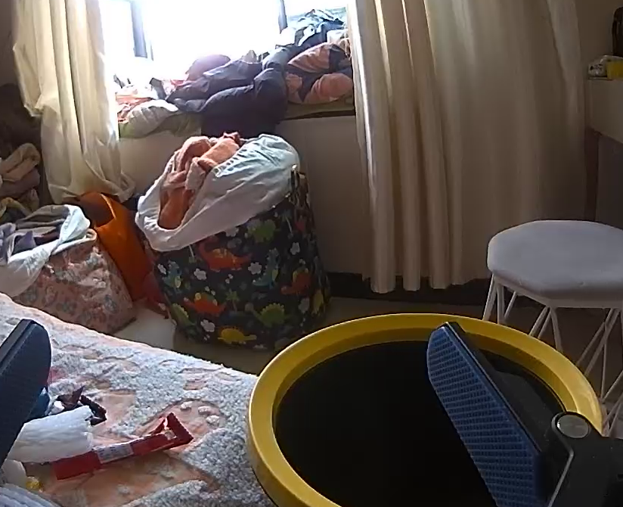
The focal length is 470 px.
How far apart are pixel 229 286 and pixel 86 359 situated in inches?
32.47

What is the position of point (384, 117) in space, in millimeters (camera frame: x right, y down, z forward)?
(210, -371, 1247)

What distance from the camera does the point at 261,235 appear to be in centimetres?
123.2

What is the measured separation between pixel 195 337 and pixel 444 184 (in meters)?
0.885

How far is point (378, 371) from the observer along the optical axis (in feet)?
1.425

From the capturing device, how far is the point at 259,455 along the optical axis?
274 millimetres

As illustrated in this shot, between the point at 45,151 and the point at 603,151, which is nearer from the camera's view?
the point at 603,151

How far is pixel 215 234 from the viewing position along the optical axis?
1212 millimetres

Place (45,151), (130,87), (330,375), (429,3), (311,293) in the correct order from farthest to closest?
(130,87) > (45,151) > (311,293) > (429,3) > (330,375)

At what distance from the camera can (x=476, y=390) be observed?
0.334ft

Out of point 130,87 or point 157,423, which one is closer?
point 157,423

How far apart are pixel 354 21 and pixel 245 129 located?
532mm

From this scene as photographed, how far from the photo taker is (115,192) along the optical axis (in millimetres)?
1777

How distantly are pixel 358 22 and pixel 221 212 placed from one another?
646 millimetres

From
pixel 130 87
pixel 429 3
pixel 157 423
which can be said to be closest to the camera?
pixel 157 423

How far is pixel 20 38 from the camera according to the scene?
5.366 feet

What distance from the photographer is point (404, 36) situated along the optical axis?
3.834 ft

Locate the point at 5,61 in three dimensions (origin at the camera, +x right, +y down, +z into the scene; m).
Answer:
(-1.600, -0.991, 1.908)

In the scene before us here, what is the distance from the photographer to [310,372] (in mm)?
396

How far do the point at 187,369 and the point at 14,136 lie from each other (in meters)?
1.749

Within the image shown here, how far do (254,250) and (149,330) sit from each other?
0.586 meters

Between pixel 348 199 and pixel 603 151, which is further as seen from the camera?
pixel 348 199

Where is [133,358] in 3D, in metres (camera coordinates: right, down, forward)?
(-0.182, 0.114, 0.454)
